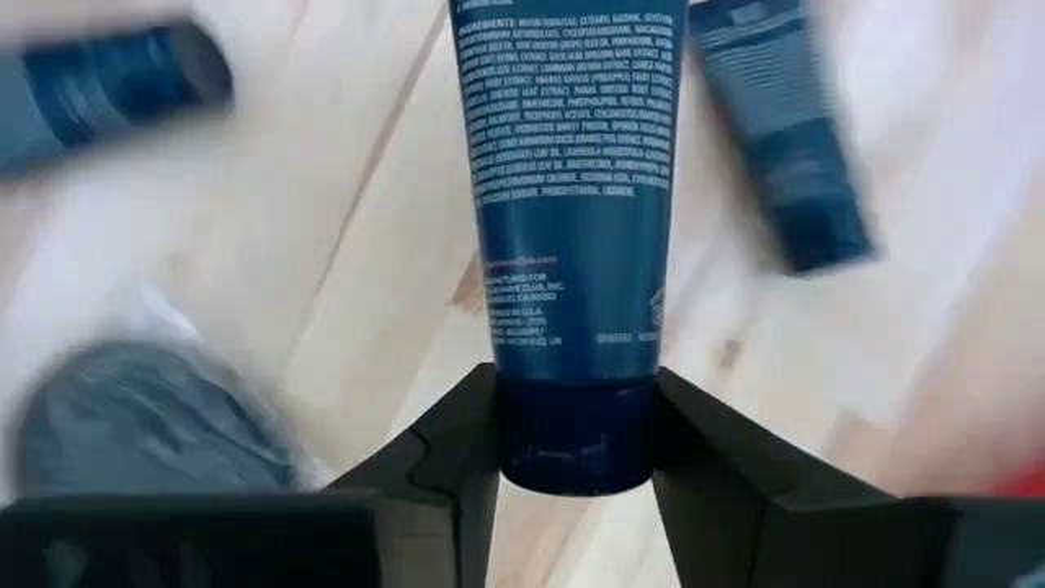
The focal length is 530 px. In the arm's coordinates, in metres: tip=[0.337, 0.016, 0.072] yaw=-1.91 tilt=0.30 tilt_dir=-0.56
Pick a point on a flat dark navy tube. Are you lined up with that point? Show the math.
Flat dark navy tube: at (569, 180)
Where the gripper would land: (573, 387)
Gap right in the image ≈ -0.006 m
Gap up in the image ≈ 0.038 m
Image right, in the arm's axes = (cos(yaw), sin(yaw)) = (cos(-1.91), sin(-1.91)) = (-0.333, -0.943)
Image up, in the arm's axes = (-sin(yaw), cos(yaw)) = (0.943, -0.333)
Move = gap right × image right + gap up × image up = -0.006 × (-0.333, -0.943) + 0.038 × (0.943, -0.333) = (0.038, -0.007) m
Target = tip + move = (0.337, 0.016) + (0.038, -0.007) = (0.375, 0.009) m
Length of the move = √(0.038² + (-0.007)²) = 0.039 m
Lined up (within 0.02 m)? 0.039 ≥ 0.02, so no
